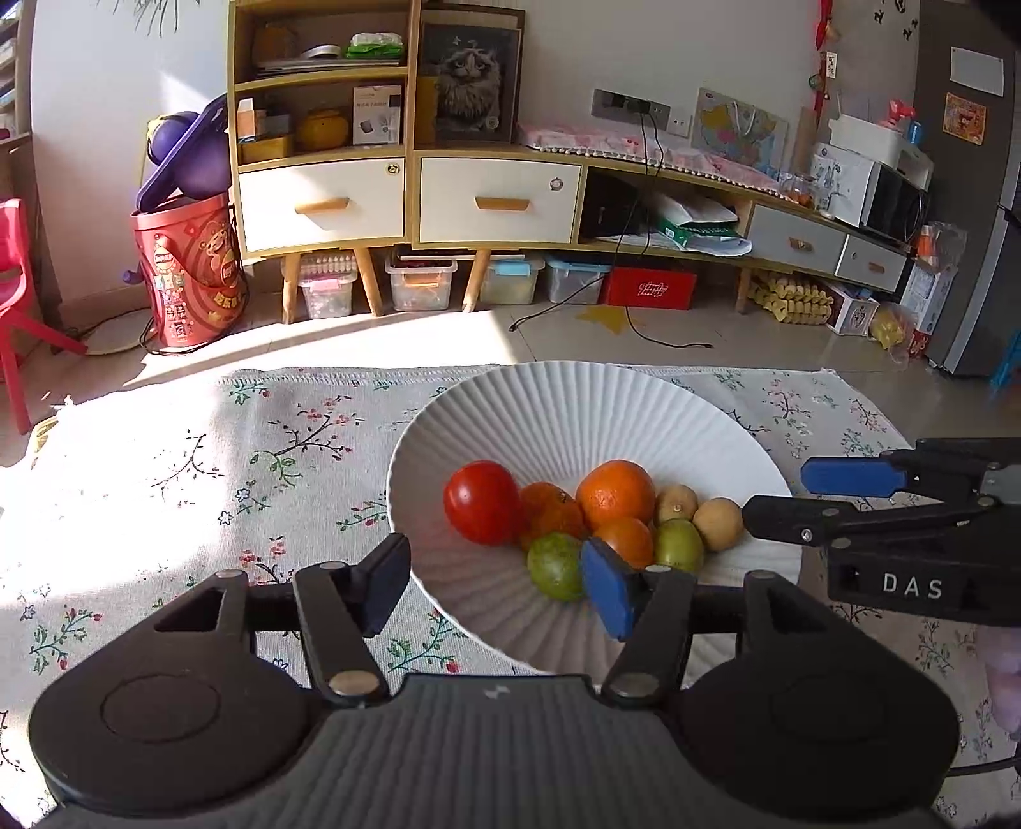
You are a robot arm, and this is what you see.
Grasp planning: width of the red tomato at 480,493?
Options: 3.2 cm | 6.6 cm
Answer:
3.2 cm
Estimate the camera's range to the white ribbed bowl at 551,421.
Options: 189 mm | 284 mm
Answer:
284 mm
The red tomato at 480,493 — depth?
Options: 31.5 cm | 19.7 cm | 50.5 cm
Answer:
19.7 cm
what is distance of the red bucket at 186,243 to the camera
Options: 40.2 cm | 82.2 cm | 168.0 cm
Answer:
82.2 cm
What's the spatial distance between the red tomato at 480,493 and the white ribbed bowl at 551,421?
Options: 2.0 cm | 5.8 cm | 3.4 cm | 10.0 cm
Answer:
10.0 cm
